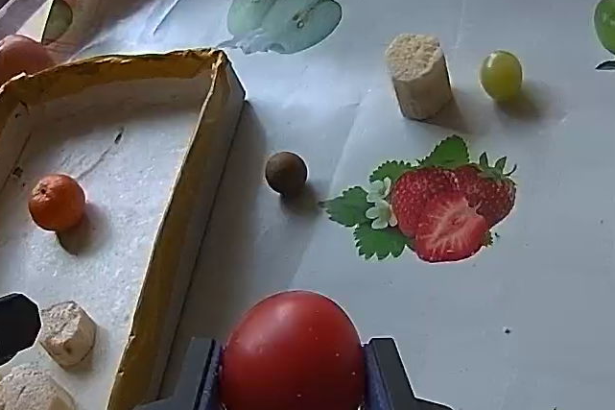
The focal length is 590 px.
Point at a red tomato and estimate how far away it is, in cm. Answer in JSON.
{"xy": [295, 369], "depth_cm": 10.8}
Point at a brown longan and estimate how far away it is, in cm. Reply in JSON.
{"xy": [285, 174], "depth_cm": 29.6}
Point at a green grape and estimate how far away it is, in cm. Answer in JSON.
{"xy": [501, 75], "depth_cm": 29.0}
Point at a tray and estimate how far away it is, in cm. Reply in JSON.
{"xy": [221, 128], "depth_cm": 32.6}
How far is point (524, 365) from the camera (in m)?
0.215
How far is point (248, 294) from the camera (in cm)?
28.1
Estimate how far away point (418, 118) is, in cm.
31.1
